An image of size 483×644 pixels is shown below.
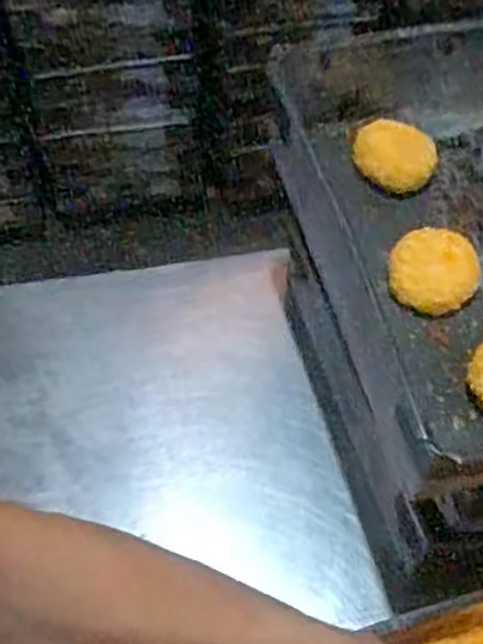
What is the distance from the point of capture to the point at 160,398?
2.224 feet

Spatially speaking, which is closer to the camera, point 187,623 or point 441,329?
point 187,623

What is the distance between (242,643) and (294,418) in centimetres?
31.3

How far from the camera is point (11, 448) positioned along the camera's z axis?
2.128 feet

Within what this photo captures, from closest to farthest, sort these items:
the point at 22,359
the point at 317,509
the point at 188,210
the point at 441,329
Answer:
the point at 441,329 < the point at 317,509 < the point at 22,359 < the point at 188,210

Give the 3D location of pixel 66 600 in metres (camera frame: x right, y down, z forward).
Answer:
(-0.082, 0.130, 0.343)

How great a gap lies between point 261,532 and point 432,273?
0.781 ft

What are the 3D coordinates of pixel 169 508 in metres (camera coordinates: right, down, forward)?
(-0.058, 0.150, 0.598)

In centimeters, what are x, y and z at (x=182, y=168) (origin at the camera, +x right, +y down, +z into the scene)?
(-13.4, -35.2, 189.0)

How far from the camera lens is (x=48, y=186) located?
1.874 m

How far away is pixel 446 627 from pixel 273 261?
395mm

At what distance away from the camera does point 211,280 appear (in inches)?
29.98

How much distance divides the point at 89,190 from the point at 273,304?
4.115 ft

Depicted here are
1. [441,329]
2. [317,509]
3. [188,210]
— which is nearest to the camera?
[441,329]

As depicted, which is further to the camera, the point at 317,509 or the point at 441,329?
the point at 317,509

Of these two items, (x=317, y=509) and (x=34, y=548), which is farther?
(x=317, y=509)

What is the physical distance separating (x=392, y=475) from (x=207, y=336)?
0.231m

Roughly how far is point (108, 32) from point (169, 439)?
1.187 metres

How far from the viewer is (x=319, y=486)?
0.608 m

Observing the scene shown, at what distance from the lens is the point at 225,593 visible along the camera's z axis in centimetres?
37.1

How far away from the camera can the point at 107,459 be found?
25.01 inches

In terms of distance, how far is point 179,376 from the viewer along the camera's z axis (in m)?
0.696

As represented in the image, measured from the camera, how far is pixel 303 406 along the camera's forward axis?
66.6 cm
